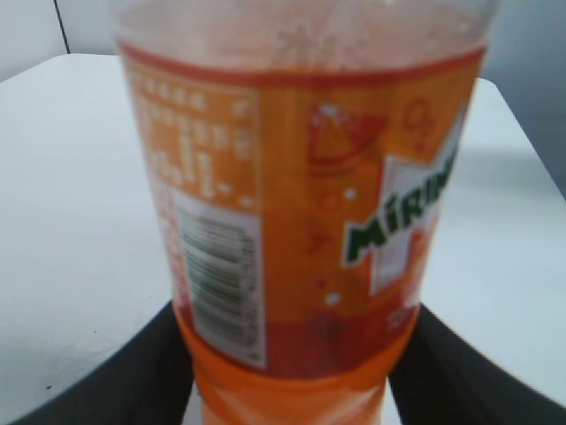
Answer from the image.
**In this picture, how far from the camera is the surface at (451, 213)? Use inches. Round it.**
about 12 in

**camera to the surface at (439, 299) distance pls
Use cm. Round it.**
about 24 cm

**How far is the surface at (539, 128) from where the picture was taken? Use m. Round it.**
about 0.55 m

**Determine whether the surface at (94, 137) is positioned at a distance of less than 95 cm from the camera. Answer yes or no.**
yes

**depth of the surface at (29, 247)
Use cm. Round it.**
about 27 cm

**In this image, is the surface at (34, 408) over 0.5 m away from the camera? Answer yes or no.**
no

